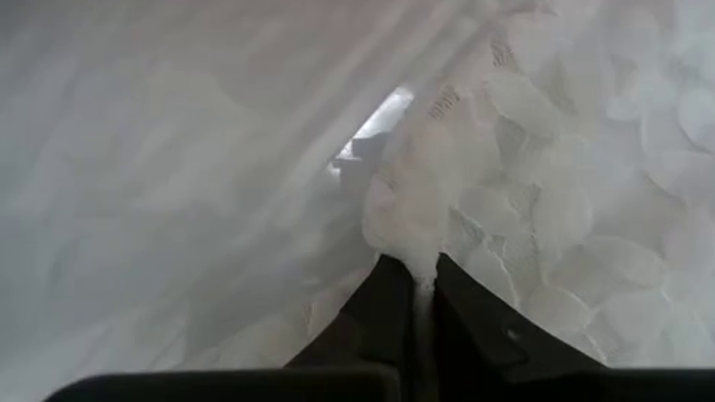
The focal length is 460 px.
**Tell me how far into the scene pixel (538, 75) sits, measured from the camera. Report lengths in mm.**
Around 107 millimeters

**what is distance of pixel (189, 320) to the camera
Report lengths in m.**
Around 0.118 meters

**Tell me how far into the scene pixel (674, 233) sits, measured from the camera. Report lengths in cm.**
Around 10.6 centimeters

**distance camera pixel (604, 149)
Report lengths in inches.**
Around 4.2 inches

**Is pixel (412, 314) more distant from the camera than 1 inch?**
Yes

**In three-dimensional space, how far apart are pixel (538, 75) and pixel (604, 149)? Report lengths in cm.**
Around 2.4 centimeters

